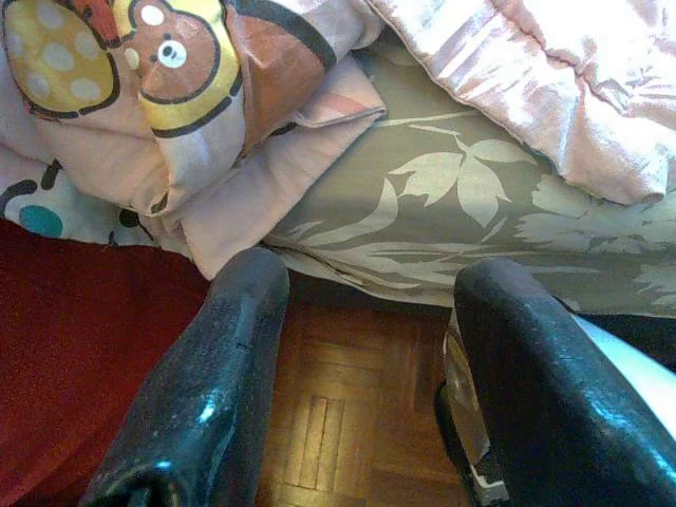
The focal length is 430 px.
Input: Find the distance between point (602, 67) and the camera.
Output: Close to 24 cm.
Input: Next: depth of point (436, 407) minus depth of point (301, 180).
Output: Roughly 31 cm.
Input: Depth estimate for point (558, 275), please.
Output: That's 34 cm.
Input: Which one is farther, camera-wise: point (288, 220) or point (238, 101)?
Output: The more distant is point (288, 220).
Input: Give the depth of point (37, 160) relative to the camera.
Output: Approximately 28 cm.
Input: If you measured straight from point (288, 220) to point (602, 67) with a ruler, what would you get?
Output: That's roughly 23 cm.
